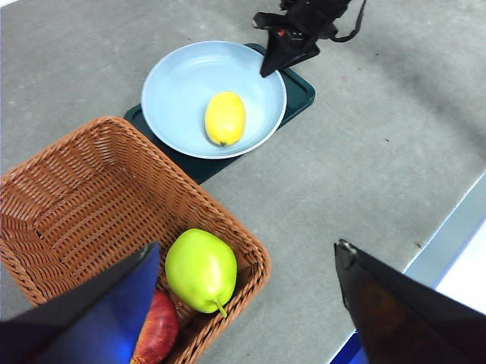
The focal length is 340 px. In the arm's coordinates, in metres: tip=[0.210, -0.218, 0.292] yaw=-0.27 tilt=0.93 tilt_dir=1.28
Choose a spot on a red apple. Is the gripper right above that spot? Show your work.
Red apple: at (159, 331)
Spot straight below the gripper: (242, 350)
Error right in the image ≈ -0.078 m
Error up in the image ≈ 0.008 m
Image right, in the arm's axes = (cos(yaw), sin(yaw)) = (cos(-0.27), sin(-0.27)) = (0.964, -0.267)
Image up, in the arm's axes = (-sin(yaw), cos(yaw)) = (0.267, 0.964)
Move = error right × image right + error up × image up = -0.078 × (0.964, -0.267) + 0.008 × (0.267, 0.964) = (-0.073, 0.029) m
New position = tip + move = (0.210, -0.218) + (-0.073, 0.029) = (0.137, -0.189) m
Length of the move = √((-0.073)² + 0.029²) = 0.079 m
Lined up (within 0.02 m)? 0.079 ≥ 0.02, so no
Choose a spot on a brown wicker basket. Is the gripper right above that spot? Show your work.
Brown wicker basket: at (100, 195)
Spot straight below the gripper: (242, 350)
Error right in the image ≈ -0.183 m
Error up in the image ≈ 0.179 m
Image right, in the arm's axes = (cos(yaw), sin(yaw)) = (cos(-0.27), sin(-0.27)) = (0.964, -0.267)
Image up, in the arm's axes = (-sin(yaw), cos(yaw)) = (0.267, 0.964)
Move = error right × image right + error up × image up = -0.183 × (0.964, -0.267) + 0.179 × (0.267, 0.964) = (-0.129, 0.221) m
New position = tip + move = (0.210, -0.218) + (-0.129, 0.221) = (0.081, 0.003) m
Length of the move = √((-0.129)² + 0.221²) = 0.256 m
Lined up (within 0.02 m)? 0.256 ≥ 0.02, so no
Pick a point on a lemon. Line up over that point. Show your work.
Lemon: at (225, 117)
Spot straight below the gripper: (242, 350)
Error right in the image ≈ -0.026 m
Error up in the image ≈ 0.281 m
Image right, in the arm's axes = (cos(yaw), sin(yaw)) = (cos(-0.27), sin(-0.27)) = (0.964, -0.267)
Image up, in the arm's axes = (-sin(yaw), cos(yaw)) = (0.267, 0.964)
Move = error right × image right + error up × image up = -0.026 × (0.964, -0.267) + 0.281 × (0.267, 0.964) = (0.050, 0.278) m
New position = tip + move = (0.210, -0.218) + (0.050, 0.278) = (0.260, 0.060) m
Length of the move = √(0.050² + 0.278²) = 0.282 m
Lined up before moving (within 0.02 m)? 0.282 ≥ 0.02, so no
